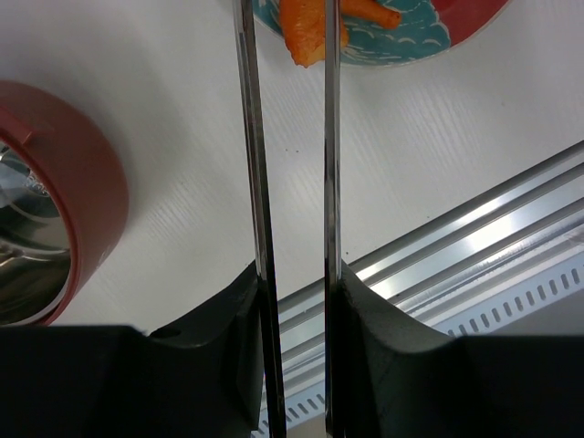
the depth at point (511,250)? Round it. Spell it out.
twelve inches
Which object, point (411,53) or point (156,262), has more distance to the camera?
point (156,262)
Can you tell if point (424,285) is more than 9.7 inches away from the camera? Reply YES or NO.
YES
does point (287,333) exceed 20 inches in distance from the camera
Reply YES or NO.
NO
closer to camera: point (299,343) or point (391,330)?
point (391,330)
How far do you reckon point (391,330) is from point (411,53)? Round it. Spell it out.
eight inches
